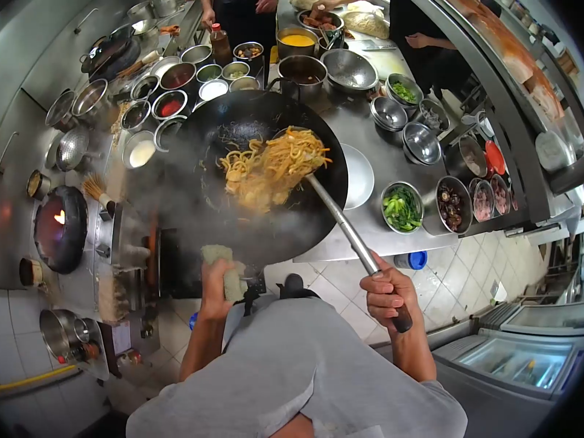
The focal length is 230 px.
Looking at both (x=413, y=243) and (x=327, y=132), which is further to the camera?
(x=413, y=243)

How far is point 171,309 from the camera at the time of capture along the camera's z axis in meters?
1.320

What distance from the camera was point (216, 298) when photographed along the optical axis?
381 millimetres

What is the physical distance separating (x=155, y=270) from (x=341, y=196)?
1216mm

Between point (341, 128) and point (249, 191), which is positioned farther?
point (341, 128)

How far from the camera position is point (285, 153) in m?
0.512

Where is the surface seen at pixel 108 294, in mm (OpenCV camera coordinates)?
(-712, 314, 627)

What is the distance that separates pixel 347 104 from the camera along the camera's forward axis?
2.493 ft

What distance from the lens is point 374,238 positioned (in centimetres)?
68.7

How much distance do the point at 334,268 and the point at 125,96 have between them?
68.75 inches

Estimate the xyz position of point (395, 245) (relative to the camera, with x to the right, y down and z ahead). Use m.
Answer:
(0.344, 0.091, 0.683)

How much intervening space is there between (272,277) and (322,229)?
949 mm

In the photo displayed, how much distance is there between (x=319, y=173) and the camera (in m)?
0.568

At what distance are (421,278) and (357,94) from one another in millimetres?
1461

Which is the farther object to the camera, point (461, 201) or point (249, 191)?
point (461, 201)

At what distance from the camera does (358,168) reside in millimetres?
700

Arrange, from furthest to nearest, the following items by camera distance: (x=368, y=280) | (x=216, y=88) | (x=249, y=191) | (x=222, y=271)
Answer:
(x=216, y=88) → (x=249, y=191) → (x=222, y=271) → (x=368, y=280)

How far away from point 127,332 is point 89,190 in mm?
880

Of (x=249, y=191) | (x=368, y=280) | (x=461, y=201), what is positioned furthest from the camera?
(x=461, y=201)

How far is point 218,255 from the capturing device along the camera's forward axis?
418 millimetres

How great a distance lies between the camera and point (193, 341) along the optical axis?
0.364 meters

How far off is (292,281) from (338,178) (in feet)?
3.300

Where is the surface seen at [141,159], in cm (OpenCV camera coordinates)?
(-58.7, -22.8, 71.0)
